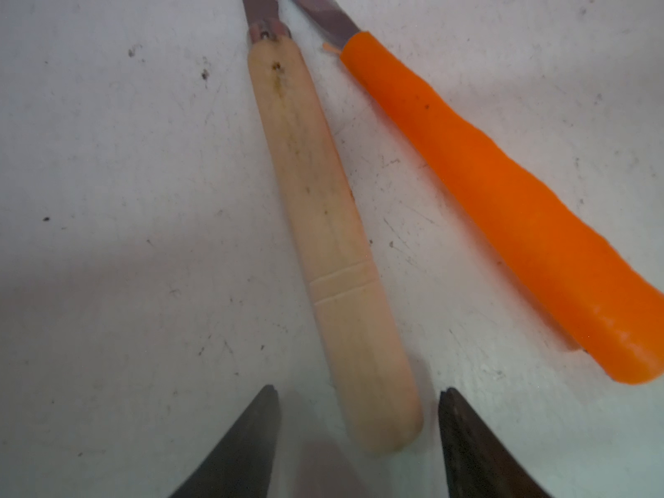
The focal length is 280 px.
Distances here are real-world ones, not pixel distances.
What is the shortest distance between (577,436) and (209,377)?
135mm

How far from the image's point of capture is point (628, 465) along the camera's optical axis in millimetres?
92

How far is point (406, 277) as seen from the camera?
4.05 inches

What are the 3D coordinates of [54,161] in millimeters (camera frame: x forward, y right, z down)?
(115, -105, -31)

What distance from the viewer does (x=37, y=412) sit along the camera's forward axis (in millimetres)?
109

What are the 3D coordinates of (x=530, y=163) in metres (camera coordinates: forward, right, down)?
(0.102, 0.078, -0.031)

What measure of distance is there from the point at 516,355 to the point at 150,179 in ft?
0.496

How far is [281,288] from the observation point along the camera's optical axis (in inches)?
4.18

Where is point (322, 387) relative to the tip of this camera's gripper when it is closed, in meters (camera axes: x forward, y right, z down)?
(0.008, -0.012, -0.001)

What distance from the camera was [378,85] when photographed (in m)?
0.100

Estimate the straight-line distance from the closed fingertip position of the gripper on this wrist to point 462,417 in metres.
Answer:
0.035

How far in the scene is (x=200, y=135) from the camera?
0.368ft

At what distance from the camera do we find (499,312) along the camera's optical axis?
0.326ft

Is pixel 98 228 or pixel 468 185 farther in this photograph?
pixel 98 228

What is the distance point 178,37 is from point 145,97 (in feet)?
0.086

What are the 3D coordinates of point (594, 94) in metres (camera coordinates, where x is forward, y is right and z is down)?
(0.103, 0.106, -0.058)

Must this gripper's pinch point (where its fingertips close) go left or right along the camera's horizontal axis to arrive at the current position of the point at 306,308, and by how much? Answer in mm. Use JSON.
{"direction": "left", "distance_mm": 18}

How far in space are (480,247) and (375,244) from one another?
0.040 m

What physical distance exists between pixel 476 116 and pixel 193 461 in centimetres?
16.0

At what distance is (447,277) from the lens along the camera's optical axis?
102 millimetres

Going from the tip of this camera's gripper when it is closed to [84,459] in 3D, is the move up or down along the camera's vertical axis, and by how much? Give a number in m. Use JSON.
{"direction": "down", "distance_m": 0.020}

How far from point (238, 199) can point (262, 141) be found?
0.076ft

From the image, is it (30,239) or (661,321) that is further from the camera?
(30,239)

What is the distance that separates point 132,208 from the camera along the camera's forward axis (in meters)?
0.112
